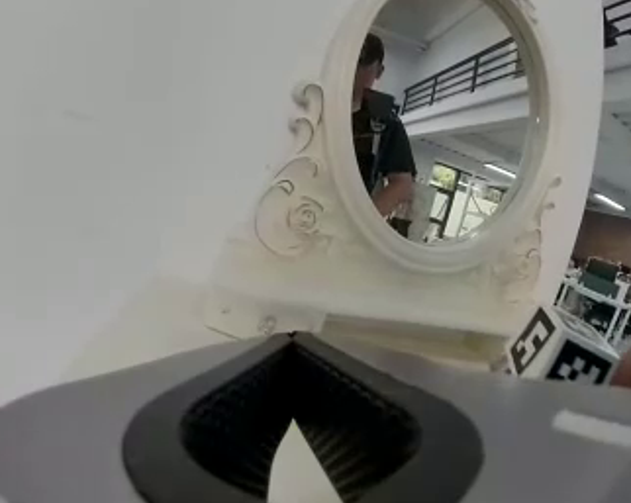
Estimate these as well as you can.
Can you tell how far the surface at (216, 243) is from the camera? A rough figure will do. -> It's roughly 55 centimeters from the lens.
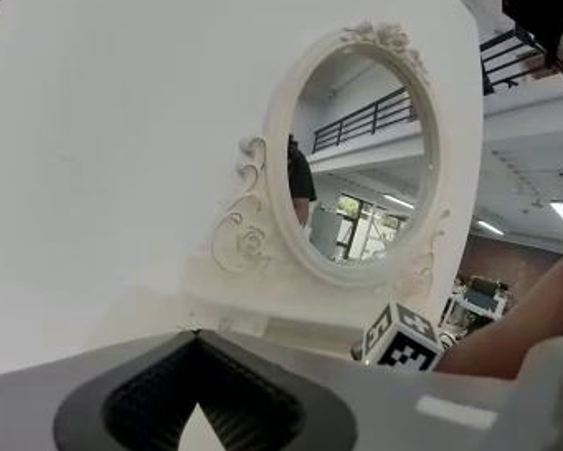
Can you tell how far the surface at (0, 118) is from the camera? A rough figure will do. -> It's roughly 34 centimeters from the lens.
